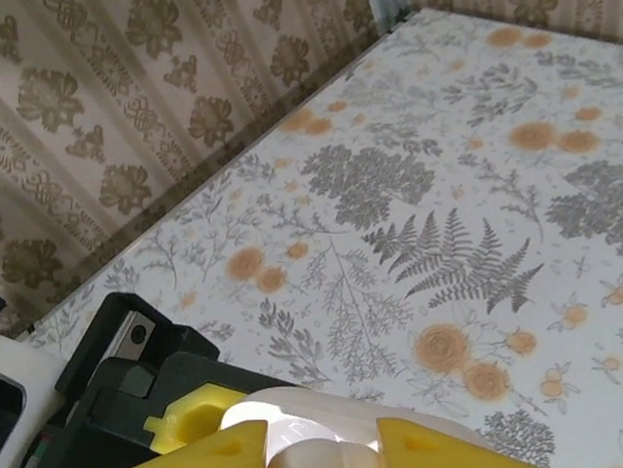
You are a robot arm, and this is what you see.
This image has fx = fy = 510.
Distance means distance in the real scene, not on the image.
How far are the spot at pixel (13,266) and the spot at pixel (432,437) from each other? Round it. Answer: 0.64 m
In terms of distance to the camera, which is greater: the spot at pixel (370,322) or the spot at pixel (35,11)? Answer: the spot at pixel (35,11)
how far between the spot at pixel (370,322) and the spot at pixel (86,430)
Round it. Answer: 0.31 m
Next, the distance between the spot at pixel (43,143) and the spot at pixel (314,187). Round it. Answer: 0.30 m
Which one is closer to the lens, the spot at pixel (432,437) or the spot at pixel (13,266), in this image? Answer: the spot at pixel (432,437)
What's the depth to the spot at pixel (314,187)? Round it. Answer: 0.55 m
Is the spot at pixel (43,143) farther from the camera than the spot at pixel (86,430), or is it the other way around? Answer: the spot at pixel (43,143)
